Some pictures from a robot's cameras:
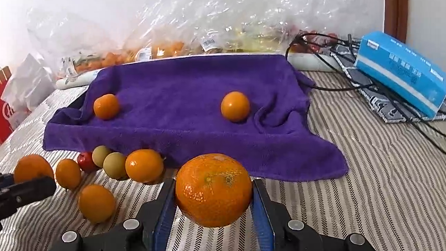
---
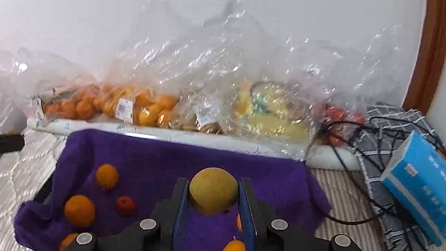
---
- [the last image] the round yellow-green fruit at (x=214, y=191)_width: 0.026 m
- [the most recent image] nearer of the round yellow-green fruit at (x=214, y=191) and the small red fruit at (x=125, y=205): the round yellow-green fruit
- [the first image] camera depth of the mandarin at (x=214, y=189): 0.100 m
